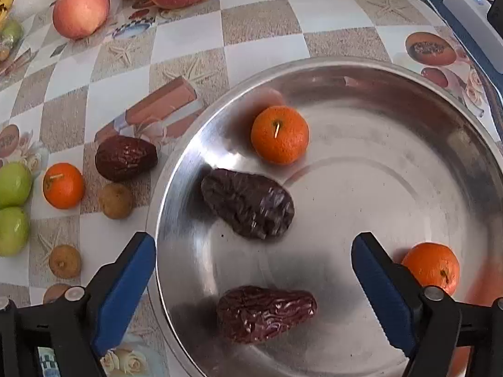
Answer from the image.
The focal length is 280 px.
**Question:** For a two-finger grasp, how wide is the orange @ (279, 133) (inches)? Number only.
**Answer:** 1.3

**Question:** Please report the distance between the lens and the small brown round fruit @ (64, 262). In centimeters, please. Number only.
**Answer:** 15.2

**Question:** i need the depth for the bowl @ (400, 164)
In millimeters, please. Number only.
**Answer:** 171

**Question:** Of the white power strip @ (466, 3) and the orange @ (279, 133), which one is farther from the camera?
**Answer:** white power strip

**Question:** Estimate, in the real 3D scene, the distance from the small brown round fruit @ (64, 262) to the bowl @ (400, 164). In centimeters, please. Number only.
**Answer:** 23.5

